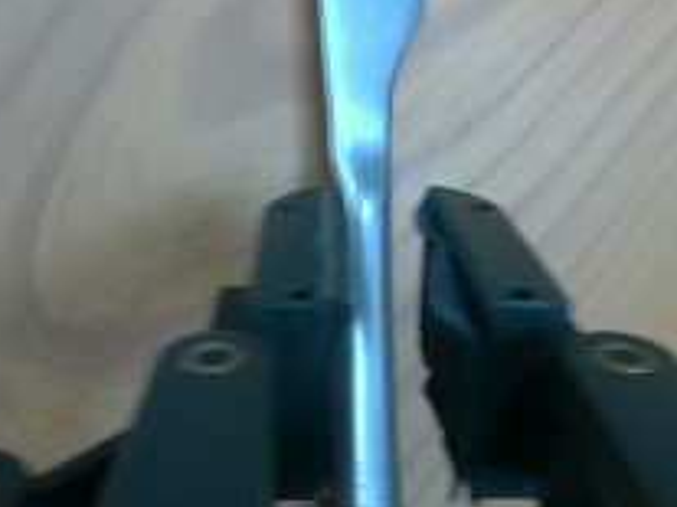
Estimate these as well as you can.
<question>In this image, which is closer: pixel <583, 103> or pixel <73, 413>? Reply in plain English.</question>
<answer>Pixel <73, 413> is closer.</answer>
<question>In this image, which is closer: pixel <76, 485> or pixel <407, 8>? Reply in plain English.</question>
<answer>Pixel <76, 485> is closer.</answer>
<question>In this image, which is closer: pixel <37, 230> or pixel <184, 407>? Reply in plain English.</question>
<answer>Pixel <184, 407> is closer.</answer>
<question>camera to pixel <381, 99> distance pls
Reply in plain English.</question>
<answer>I'd estimate 4.6 inches.</answer>
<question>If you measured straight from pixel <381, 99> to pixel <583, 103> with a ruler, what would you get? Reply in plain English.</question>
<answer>They're about 1.9 inches apart.</answer>
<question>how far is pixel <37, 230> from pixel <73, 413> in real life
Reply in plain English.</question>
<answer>~1.1 inches</answer>
